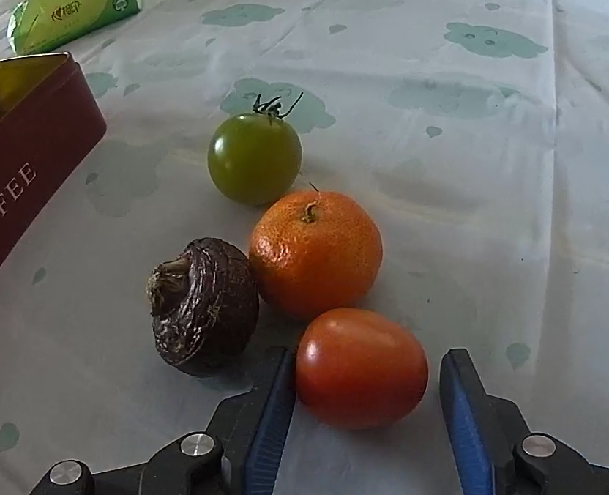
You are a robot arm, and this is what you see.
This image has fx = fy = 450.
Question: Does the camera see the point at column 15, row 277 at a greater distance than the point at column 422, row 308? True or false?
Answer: true

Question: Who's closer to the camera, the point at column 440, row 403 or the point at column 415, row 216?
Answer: the point at column 440, row 403

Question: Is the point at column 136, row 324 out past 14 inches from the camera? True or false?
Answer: false

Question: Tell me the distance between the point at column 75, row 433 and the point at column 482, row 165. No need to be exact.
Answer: 7 inches

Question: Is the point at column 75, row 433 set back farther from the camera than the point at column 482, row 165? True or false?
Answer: false

